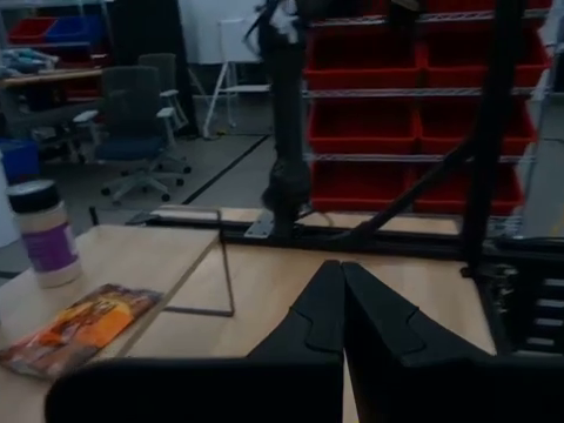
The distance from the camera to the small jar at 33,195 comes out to 14.9 in.
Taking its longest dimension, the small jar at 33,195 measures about 4.6 in.
